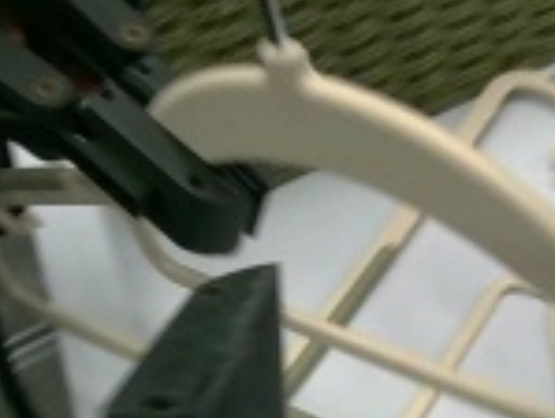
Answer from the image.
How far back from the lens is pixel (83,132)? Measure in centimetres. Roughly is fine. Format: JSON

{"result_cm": 18}

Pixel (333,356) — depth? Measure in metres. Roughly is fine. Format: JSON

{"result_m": 0.30}

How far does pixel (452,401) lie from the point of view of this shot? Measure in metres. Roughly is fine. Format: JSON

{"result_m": 0.27}

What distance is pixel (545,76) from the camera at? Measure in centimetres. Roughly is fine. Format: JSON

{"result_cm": 39}

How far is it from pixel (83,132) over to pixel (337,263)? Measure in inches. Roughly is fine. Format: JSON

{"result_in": 7}

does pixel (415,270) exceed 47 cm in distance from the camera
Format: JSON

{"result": false}

